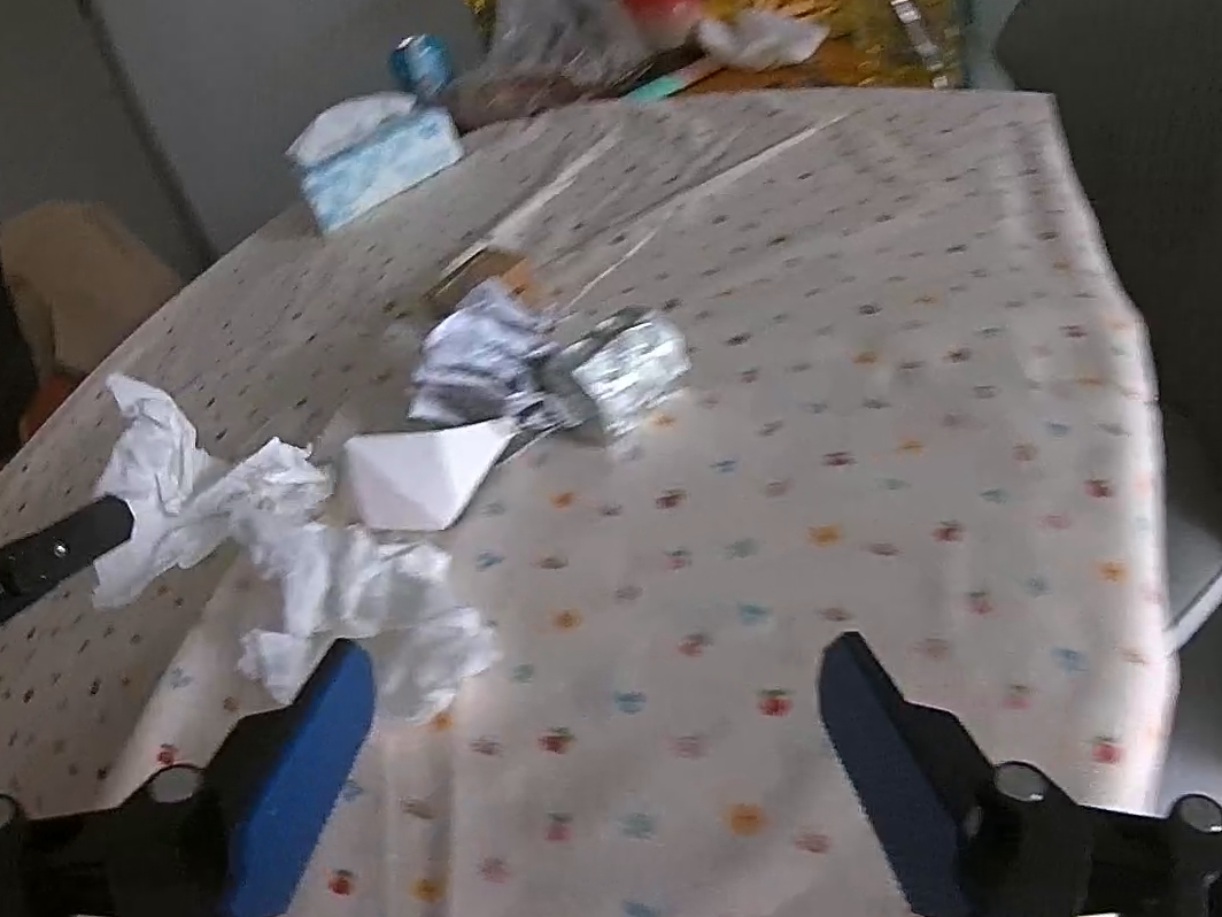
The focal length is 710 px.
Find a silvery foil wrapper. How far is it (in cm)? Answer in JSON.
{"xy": [606, 378], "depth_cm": 24.3}
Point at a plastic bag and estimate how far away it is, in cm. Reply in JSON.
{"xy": [563, 41], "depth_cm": 63.8}
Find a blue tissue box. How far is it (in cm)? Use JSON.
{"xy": [416, 145], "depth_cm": 55.3}
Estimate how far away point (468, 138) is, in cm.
62.0
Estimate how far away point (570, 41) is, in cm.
63.7
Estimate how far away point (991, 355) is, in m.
0.237
